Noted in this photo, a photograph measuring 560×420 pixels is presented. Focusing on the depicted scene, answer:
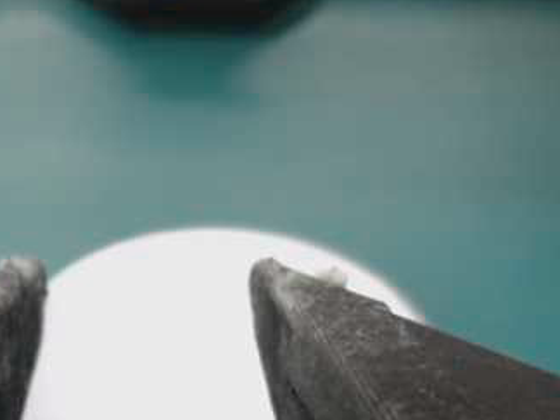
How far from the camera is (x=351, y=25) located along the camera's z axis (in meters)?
0.748

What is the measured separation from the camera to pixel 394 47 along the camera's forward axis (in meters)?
0.728

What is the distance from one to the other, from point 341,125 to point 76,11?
206mm

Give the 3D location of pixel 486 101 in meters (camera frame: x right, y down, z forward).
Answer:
(0.121, -0.064, 0.683)

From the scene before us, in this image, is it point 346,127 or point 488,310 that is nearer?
point 488,310

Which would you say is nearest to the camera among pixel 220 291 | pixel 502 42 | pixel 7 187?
pixel 220 291

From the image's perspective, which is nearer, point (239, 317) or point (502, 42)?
point (239, 317)

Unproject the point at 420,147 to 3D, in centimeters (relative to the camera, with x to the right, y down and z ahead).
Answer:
(7.8, -3.4, 63.7)

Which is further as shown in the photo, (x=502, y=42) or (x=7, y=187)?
(x=502, y=42)

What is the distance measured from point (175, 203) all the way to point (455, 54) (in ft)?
0.790

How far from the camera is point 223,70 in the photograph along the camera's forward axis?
688 millimetres

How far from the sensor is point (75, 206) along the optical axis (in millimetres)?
565

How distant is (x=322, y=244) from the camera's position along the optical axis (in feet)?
1.830

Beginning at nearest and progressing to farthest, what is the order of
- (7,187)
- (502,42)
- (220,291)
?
(220,291)
(7,187)
(502,42)

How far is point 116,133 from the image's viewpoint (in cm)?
62.2

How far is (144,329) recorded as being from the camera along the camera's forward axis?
1.445 feet

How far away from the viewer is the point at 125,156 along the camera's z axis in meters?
0.605

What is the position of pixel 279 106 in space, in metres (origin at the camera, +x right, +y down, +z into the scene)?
(-0.001, -0.060, 0.658)

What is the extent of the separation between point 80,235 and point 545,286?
0.225 meters

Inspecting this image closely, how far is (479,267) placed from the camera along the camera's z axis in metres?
0.555

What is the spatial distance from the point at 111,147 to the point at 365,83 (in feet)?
0.551

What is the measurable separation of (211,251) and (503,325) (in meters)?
0.153

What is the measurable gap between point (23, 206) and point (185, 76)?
0.518 feet
